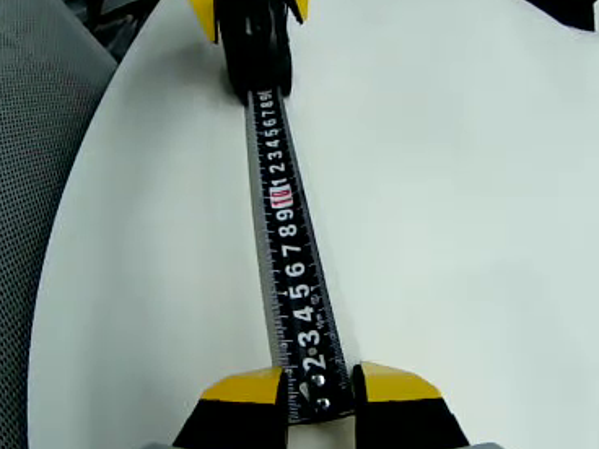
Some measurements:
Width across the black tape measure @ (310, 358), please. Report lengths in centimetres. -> Around 2.4 centimetres.
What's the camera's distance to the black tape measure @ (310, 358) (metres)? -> Around 0.121 metres.
